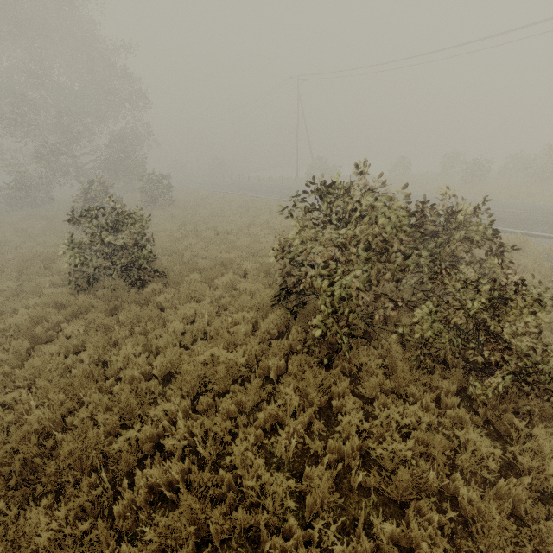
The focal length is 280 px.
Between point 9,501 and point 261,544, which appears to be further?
point 9,501

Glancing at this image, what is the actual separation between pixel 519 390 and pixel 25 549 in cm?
673

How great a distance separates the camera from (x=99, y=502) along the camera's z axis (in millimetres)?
3736

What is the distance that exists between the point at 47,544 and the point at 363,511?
354cm

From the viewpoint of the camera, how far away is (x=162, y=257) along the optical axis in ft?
40.1

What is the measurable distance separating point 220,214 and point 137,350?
46.4ft

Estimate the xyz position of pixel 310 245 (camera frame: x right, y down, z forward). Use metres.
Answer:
(0.63, -0.57, 5.12)

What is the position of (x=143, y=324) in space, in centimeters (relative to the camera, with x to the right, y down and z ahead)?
(-334, 120, 693)

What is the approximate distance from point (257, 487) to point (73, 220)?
29.8ft

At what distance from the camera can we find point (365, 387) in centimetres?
489

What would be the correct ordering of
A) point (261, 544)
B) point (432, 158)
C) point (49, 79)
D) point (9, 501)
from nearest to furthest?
point (261, 544) < point (9, 501) < point (49, 79) < point (432, 158)

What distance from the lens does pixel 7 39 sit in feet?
65.7

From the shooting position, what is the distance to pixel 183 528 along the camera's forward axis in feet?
9.69

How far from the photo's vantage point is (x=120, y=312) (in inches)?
303

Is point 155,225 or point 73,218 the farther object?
point 155,225

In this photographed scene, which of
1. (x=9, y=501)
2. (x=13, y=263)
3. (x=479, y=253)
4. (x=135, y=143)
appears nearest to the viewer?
(x=9, y=501)

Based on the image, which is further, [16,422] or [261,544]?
[16,422]

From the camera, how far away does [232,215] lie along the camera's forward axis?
18.5m

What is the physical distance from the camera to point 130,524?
11.0ft

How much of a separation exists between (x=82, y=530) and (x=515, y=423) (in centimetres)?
564

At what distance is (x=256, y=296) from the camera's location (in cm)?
748

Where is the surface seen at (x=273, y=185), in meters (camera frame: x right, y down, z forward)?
(-0.36, -10.77, 32.66)

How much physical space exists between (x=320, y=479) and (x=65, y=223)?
23.0 metres
